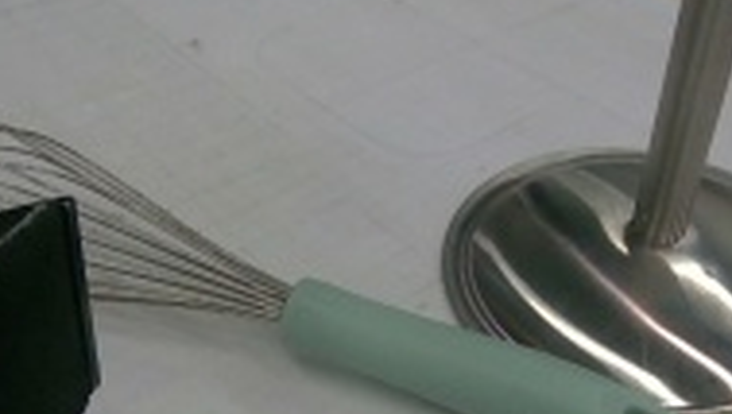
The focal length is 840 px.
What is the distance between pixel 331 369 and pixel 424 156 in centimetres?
12.1

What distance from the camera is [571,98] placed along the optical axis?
1.286 feet

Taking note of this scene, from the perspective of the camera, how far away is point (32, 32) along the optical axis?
1.498 ft

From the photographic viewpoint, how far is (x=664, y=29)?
448 millimetres

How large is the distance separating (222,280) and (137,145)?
0.101m

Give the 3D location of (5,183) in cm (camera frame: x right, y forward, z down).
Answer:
(-14.6, 34.8, -1.0)

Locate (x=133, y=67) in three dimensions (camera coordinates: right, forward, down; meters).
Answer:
(-0.116, 0.424, -0.070)

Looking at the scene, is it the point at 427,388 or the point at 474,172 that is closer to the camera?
the point at 427,388

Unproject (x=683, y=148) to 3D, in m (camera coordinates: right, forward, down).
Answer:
(0.099, 0.259, -0.018)

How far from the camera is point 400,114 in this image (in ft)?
1.262

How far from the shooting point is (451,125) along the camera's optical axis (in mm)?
376

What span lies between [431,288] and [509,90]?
0.142 m

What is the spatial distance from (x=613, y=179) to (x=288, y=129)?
14.2 cm

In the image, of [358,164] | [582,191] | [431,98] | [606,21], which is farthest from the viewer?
[606,21]

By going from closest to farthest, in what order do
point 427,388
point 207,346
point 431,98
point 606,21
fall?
point 427,388
point 207,346
point 431,98
point 606,21

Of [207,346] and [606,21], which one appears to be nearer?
[207,346]

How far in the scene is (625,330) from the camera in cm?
26.6

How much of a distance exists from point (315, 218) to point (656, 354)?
135mm

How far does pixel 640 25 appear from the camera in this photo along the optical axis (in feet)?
1.482

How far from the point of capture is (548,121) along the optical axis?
37.6 cm

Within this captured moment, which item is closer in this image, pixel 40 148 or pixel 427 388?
pixel 427 388

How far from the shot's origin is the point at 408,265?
0.305 meters

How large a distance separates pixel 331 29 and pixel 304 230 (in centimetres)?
17.1
